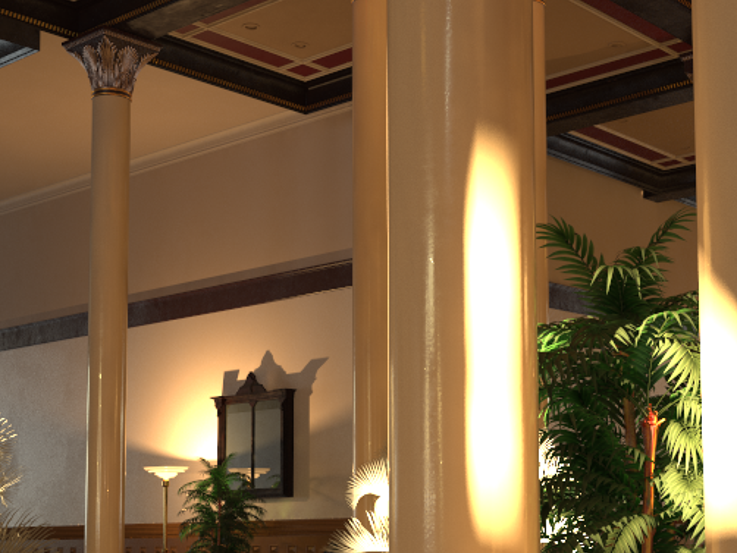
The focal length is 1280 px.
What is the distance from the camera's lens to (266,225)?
16.1 m

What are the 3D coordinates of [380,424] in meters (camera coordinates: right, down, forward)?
(0.11, 1.11, 9.54)

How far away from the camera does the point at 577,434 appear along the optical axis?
325 centimetres

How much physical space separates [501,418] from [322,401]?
12.3 meters

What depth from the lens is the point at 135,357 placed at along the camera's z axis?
57.9 ft

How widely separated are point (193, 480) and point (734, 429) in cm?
1466

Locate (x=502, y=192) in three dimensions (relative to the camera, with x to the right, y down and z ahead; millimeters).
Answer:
(304, -188, 2908)

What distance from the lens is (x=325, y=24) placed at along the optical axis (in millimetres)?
13050

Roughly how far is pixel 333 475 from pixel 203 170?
473 cm

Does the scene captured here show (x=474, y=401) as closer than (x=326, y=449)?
Yes

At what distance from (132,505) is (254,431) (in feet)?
8.66

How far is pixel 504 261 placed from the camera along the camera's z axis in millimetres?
2878

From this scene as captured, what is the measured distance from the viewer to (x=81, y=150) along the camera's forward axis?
17.7 metres

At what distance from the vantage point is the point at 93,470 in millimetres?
11825

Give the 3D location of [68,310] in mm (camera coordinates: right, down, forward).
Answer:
(-4272, 518, 18891)

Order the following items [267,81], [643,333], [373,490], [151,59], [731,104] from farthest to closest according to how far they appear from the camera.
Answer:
1. [267,81]
2. [151,59]
3. [373,490]
4. [643,333]
5. [731,104]

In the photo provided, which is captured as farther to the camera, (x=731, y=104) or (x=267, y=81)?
(x=267, y=81)

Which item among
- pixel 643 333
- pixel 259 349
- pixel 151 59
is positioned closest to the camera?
pixel 643 333

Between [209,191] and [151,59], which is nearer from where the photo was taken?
[151,59]

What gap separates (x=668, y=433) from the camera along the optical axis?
3431mm

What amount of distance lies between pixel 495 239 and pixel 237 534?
40.8 ft

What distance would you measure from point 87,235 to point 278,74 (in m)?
5.56

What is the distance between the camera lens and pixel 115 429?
11.9 meters
